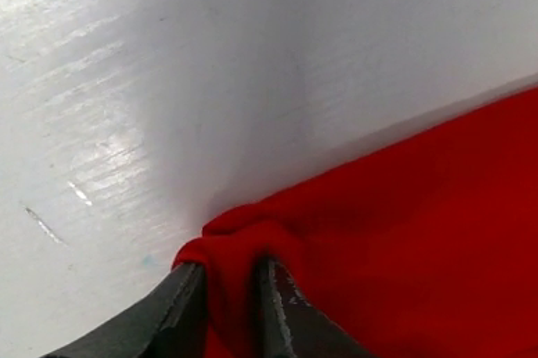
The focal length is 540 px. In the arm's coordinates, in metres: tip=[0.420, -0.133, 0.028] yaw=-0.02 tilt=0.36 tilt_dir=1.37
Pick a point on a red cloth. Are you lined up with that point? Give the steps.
Red cloth: at (524, 236)
Spot straight below the gripper: (234, 266)
Error right in the image ≈ 0.085 m
Error up in the image ≈ 0.003 m
Image right, in the arm's axes = (cos(yaw), sin(yaw)) = (cos(-0.02), sin(-0.02)) = (1.000, -0.020)
Image up, in the arm's axes = (-sin(yaw), cos(yaw)) = (0.020, 1.000)
Move = error right * image right + error up * image up = 0.085 * (1.000, -0.020) + 0.003 * (0.020, 1.000) = (0.085, 0.001) m
Goal = tip + move = (0.420, -0.133) + (0.085, 0.001) = (0.505, -0.132) m
Distance to move = sqrt(0.085^2 + 0.001^2) = 0.085 m
Lined up (within 0.02 m)? 0.085 >= 0.02, so no
